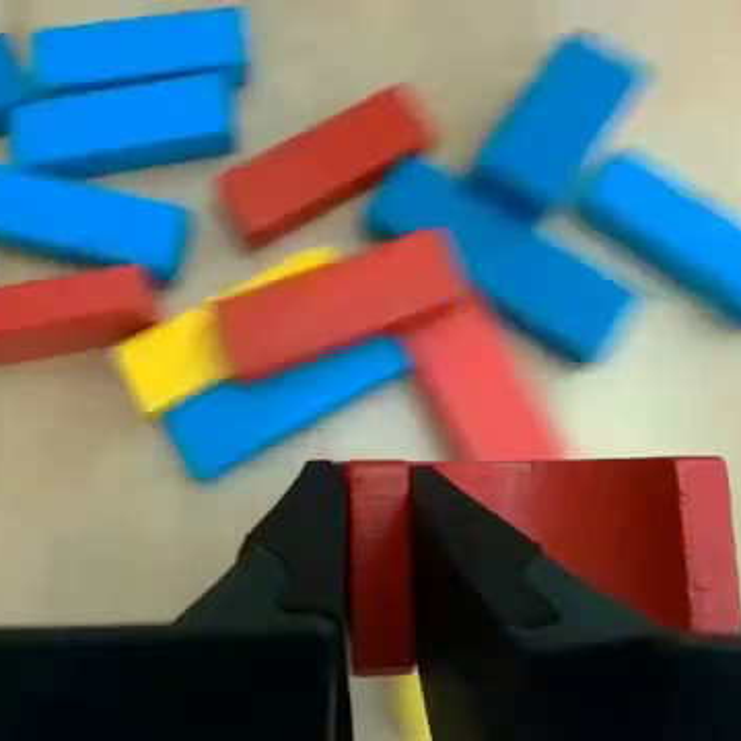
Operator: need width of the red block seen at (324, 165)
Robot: 0.026 metres
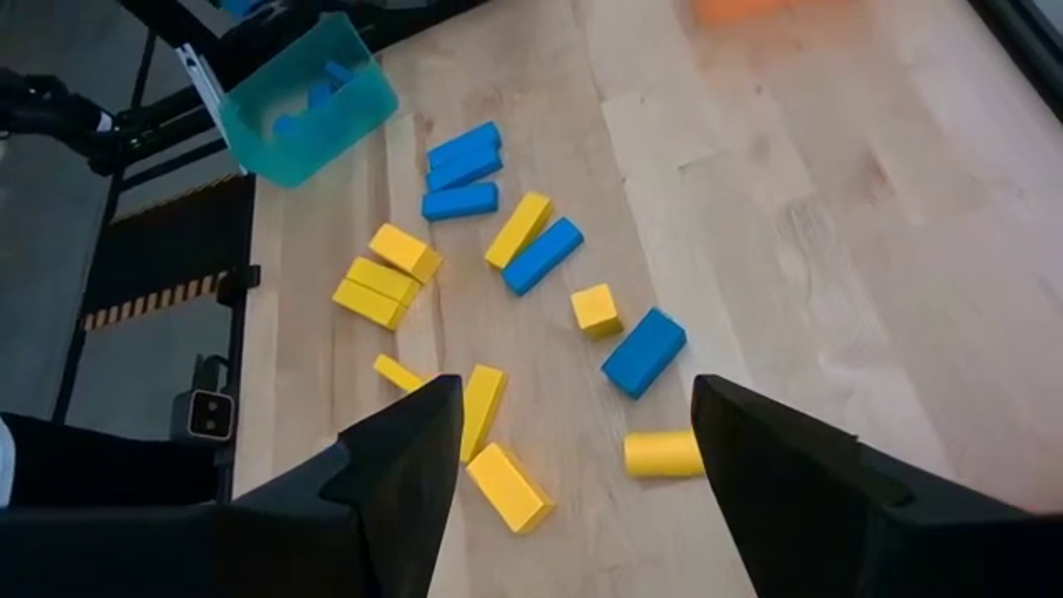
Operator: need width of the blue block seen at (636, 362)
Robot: 0.035 metres
